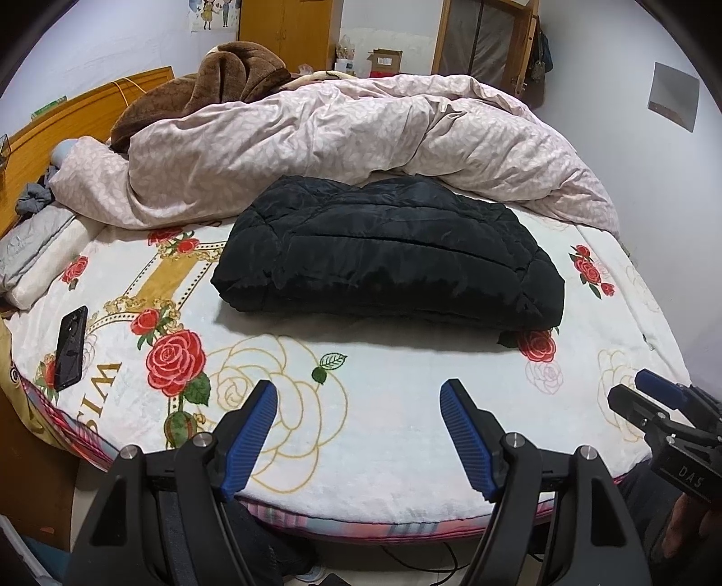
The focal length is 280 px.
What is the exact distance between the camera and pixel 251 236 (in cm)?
33.4

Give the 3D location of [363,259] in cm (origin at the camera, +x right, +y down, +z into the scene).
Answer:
(0.7, -5.5, 30.2)

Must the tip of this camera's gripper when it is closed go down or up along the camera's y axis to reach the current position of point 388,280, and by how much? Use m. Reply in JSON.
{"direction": "up", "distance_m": 0.067}

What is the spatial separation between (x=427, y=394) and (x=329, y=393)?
0.372 ft

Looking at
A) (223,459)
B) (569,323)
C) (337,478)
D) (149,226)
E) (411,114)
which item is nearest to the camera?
(223,459)

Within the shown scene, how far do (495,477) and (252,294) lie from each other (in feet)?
0.992

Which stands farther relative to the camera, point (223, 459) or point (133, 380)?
point (133, 380)

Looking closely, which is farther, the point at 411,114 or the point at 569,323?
the point at 411,114

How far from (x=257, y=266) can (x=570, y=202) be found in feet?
2.745

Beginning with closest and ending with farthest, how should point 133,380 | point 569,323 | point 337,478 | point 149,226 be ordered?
point 337,478 < point 133,380 < point 569,323 < point 149,226

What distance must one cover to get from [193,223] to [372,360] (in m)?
0.460

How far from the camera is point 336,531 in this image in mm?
219

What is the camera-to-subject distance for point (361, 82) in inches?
23.09

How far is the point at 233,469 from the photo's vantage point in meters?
0.067

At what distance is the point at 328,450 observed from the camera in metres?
0.256

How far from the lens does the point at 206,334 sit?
0.329m

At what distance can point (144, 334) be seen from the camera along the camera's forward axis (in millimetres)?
311

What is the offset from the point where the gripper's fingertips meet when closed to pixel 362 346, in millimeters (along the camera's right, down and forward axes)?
(7, 11, 211)

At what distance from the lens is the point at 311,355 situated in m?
0.327

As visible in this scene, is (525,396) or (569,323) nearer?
(525,396)

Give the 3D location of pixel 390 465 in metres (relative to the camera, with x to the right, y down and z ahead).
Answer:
(0.035, 0.160, 0.252)

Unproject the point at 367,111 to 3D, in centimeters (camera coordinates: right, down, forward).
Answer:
(2.5, -44.3, 50.3)

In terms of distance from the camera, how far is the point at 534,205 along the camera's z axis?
65.3 centimetres

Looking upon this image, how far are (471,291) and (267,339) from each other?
0.834ft

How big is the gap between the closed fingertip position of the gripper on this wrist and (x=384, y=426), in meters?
0.176

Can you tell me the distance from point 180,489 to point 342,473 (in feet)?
0.737

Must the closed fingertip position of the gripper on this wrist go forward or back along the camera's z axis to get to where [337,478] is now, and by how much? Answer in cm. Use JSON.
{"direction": "forward", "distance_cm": 10.7}
